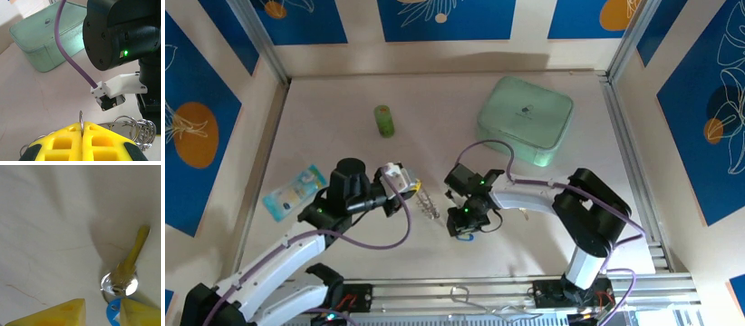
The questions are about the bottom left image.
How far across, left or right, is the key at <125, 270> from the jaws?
To be in line with the key at <125, 270>, the fingertips should slide 1.1 centimeters right.
